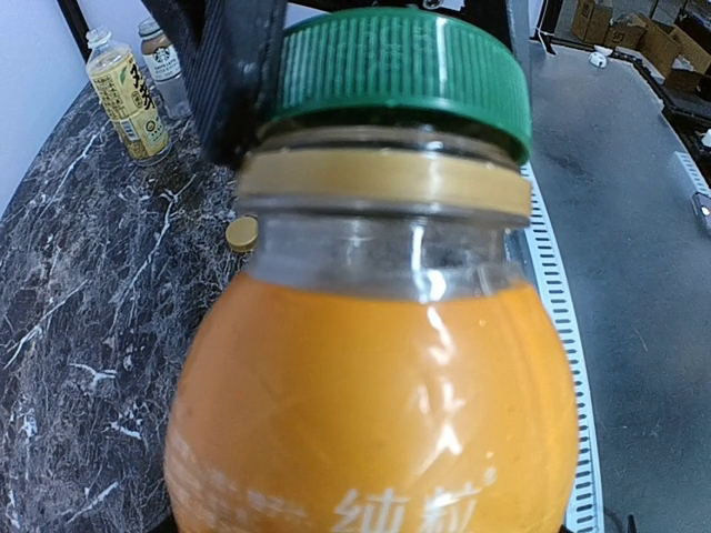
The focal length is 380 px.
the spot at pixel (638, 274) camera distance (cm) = 35.8
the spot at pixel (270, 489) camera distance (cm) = 4.9
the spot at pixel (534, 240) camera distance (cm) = 38.7
